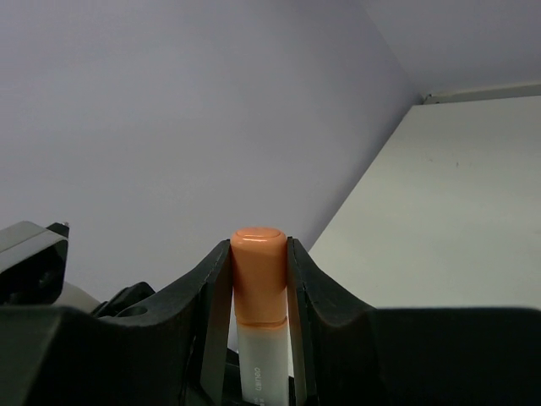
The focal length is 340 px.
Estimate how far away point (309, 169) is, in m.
0.64
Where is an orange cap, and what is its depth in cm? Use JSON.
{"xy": [258, 247], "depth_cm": 13.5}
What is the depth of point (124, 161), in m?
0.51
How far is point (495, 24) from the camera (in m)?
0.48
